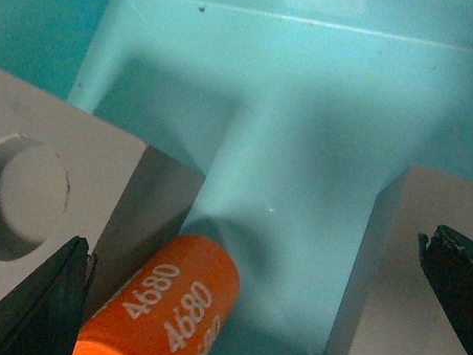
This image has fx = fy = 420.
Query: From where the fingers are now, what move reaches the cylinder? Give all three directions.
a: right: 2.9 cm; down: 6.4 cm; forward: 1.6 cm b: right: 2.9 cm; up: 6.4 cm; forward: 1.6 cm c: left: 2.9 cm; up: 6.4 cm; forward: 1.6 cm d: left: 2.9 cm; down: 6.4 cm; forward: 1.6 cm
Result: d: left: 2.9 cm; down: 6.4 cm; forward: 1.6 cm
